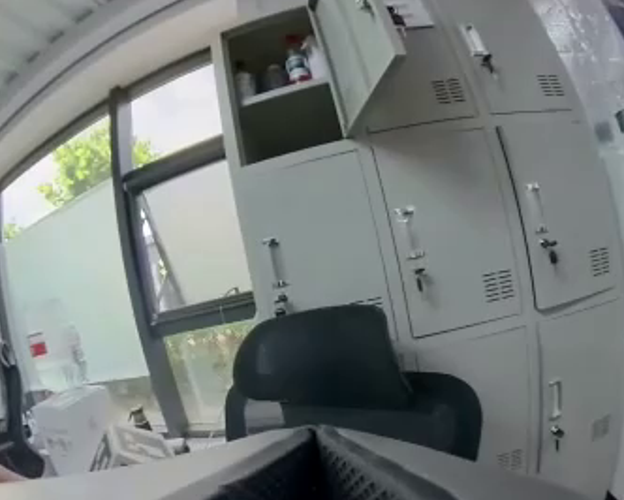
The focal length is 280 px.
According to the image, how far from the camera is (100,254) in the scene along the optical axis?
1536 mm

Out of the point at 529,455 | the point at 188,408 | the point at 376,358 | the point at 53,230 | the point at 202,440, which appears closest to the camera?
the point at 376,358

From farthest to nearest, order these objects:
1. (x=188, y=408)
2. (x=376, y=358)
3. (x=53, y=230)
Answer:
(x=53, y=230)
(x=188, y=408)
(x=376, y=358)

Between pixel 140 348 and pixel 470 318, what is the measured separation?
167.6cm

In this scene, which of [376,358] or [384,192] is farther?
[384,192]

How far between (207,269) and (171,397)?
31.20 inches

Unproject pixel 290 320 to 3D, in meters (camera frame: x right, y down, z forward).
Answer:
(-0.043, 0.138, 0.542)

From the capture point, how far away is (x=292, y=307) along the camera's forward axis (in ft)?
1.998

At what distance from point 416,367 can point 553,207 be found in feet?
1.585

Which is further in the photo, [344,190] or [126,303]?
[126,303]

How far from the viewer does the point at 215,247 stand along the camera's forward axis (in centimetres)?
149.0

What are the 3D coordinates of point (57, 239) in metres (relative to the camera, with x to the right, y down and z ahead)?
(-1.781, -0.128, 1.618)

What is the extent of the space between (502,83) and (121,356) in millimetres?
2127

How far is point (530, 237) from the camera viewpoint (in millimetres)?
543

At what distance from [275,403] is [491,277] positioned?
0.544 m

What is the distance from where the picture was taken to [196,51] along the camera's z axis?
1538 mm

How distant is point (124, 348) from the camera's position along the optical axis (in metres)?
1.467

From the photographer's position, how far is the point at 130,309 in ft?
4.832

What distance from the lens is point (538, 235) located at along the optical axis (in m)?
0.539

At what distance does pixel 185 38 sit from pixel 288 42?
110.5cm

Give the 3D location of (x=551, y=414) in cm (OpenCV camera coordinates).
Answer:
(59.3, 38.2, 50.0)

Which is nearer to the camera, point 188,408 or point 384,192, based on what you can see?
point 384,192

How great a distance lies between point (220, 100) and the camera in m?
0.675
